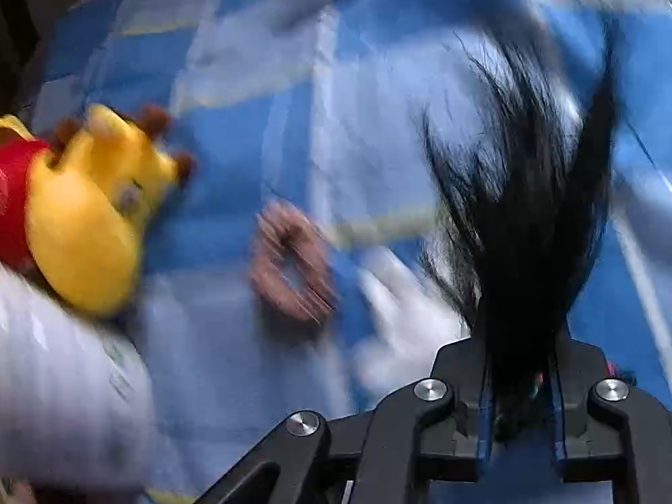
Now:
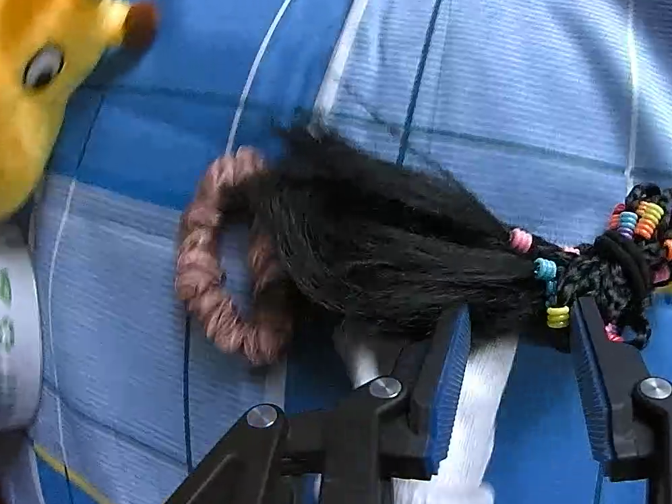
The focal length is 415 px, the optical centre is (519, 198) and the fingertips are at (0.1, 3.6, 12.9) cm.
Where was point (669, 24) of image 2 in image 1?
[519, 34]
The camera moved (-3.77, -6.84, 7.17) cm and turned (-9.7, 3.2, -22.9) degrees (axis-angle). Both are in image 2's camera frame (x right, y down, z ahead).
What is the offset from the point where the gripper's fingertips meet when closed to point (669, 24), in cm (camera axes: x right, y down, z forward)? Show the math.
In image 1: (519, 34)
Lens distortion: too large to triangulate
Estimated depth ~ 19.0 cm
Right of the camera ~ 7.7 cm
Down from the camera ~ -8.9 cm
Offset = (right, down, depth) - fingertips = (7.7, -8.9, 19.0) - (0.1, 3.6, 12.9) = (7.6, -12.5, 6.1) cm
If I closed now, would that point be between the fingertips? no
